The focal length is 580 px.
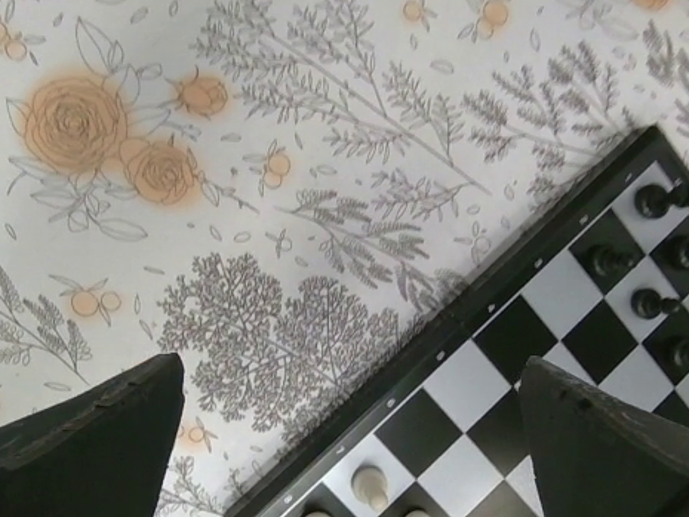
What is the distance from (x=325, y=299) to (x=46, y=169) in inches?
5.29

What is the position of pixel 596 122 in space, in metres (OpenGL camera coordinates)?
(0.129, 0.070, -0.298)

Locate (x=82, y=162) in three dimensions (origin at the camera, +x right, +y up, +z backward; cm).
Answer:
(-11.4, 4.2, -25.5)

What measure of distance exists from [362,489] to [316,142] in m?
0.16

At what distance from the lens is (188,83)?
26.3 centimetres

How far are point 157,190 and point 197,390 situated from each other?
92 mm

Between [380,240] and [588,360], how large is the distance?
11.9 cm

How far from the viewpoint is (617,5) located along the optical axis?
0.30 meters

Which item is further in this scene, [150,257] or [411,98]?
[411,98]

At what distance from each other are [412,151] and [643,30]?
14.2 centimetres

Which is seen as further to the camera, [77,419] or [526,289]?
[526,289]

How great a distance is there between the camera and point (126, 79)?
259 mm

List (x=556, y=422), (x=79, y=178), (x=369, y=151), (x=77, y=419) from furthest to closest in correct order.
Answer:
(x=369, y=151), (x=79, y=178), (x=556, y=422), (x=77, y=419)

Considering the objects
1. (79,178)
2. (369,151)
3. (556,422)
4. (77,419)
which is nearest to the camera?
(77,419)

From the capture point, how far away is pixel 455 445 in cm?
26.7

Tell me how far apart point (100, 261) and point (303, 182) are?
97 millimetres

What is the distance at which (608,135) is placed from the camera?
0.30 metres

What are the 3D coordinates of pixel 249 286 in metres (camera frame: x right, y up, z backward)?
(-0.044, -0.013, -0.267)

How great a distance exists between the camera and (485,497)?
270mm

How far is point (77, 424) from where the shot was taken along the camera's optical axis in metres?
0.10

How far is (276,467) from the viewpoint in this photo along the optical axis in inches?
10.57

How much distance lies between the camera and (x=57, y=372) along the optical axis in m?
0.25

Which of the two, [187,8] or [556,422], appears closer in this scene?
[556,422]
